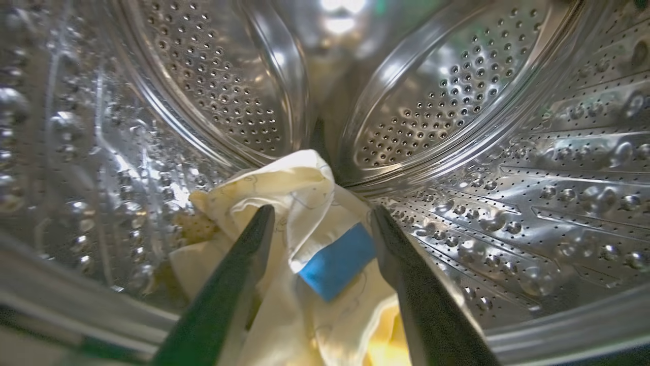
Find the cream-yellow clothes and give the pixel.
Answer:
[304, 203]

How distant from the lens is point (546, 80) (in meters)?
0.241

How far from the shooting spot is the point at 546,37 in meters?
0.230
